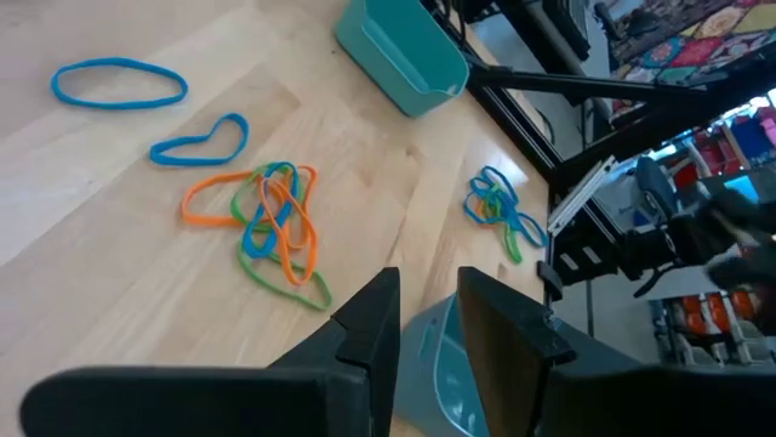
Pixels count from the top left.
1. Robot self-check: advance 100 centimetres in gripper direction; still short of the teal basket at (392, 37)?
No.
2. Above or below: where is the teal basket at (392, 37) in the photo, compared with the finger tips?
Above.
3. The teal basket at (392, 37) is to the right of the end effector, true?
No.
